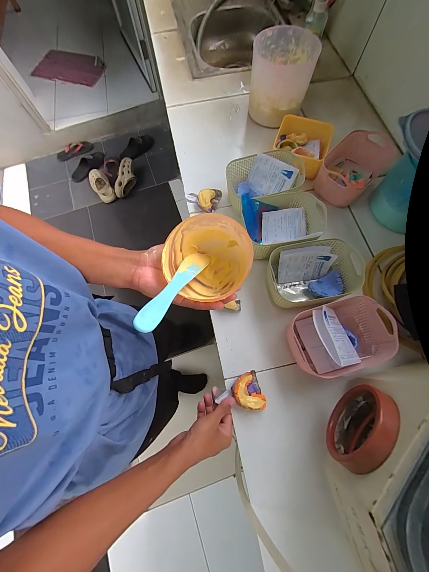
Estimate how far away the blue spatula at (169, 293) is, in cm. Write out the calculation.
Opposite edges: (202, 254), (138, 331)
Actual size ≈ 13.0 cm
Apparent size = √((202 - 138)² + (331 - 254)²) = 100 px
Focal length ≈ 230 px
Depth = focal length · actual size / apparent size = 230 · 13.0 / 100 = 29.9 cm
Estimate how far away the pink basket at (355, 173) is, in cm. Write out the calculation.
Opposite edges: (318, 197), (386, 134)
Actual size ≈ 23.0 cm
Apparent size = √((386 - 318)² + (197 - 134)²) = 93 px
Depth = focal length · actual size / apparent size = 230 · 23.0 / 93 = 56.9 cm
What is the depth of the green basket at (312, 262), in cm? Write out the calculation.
Opposite edges: (266, 279), (365, 266)
Actual size ≈ 20.8 cm
Apparent size = √((365 - 266)² + (279 - 266)²) = 100 px
Depth = focal length · actual size / apparent size = 230 · 20.8 / 100 = 47.8 cm
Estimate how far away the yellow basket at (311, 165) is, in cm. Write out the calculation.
Opposite edges: (327, 122), (306, 179)
Actual size ≈ 16.0 cm
Apparent size = √((327 - 306)² + (179 - 122)²) = 61 px
Depth = focal length · actual size / apparent size = 230 · 16.0 / 61 = 60.3 cm
